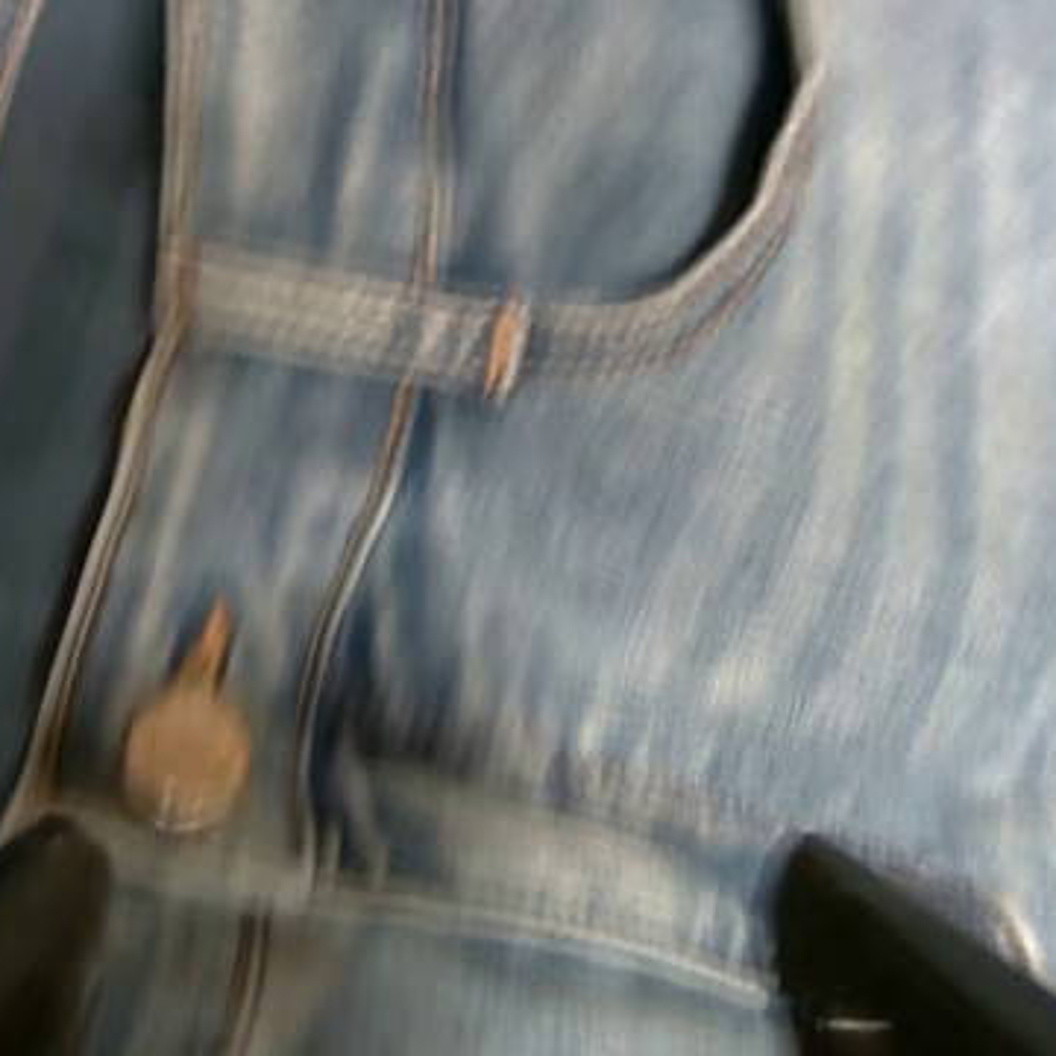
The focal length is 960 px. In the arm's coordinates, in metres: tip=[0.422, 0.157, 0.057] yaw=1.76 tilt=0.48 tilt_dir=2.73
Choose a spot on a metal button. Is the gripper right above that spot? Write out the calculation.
Metal button: at (186, 743)
Where the gripper would land: (322, 713)
Offset right in the image ≈ -0.022 m
Offset up in the image ≈ -0.004 m
Image right, in the arm's axes = (cos(yaw), sin(yaw)) = (cos(1.76), sin(1.76)) = (-0.188, 0.982)
Image up, in the arm's axes = (-sin(yaw), cos(yaw)) = (-0.982, -0.188)
Move = offset right × image right + offset up × image up = -0.022 × (-0.188, 0.982) + (-0.004) × (-0.982, -0.188) = (0.008, -0.021) m
New position = tip + move = (0.422, 0.157) + (0.008, -0.021) = (0.430, 0.136) m
Length of the move = √(0.008² + (-0.021)²) = 0.022 m
Lined up (within 0.02 m)? 0.022 ≥ 0.02, so no
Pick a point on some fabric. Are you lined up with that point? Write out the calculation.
Fabric: at (726, 394)
Where the gripper would land: (322, 713)
Offset right in the image ≈ 0.074 m
Offset up in the image ≈ 0.054 m
Image right, in the arm's axes = (cos(yaw), sin(yaw)) = (cos(1.76), sin(1.76)) = (-0.188, 0.982)
Image up, in the arm's axes = (-sin(yaw), cos(yaw)) = (-0.982, -0.188)
Move = offset right × image right + offset up × image up = 0.074 × (-0.188, 0.982) + 0.054 × (-0.982, -0.188) = (-0.067, 0.063) m
New position = tip + move = (0.422, 0.157) + (-0.067, 0.063) = (0.355, 0.220) m
Length of the move = √((-0.067)² + 0.063²) = 0.092 m
Lined up (within 0.02 m)? 0.092 ≥ 0.02, so no
